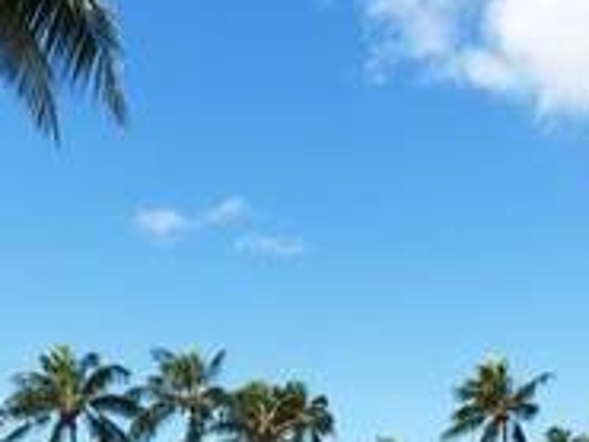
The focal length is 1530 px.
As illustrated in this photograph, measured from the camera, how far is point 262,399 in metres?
65.3

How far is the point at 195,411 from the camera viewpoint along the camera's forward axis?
62.2 metres

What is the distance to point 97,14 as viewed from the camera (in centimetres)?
1201

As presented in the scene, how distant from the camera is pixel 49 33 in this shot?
1211 cm
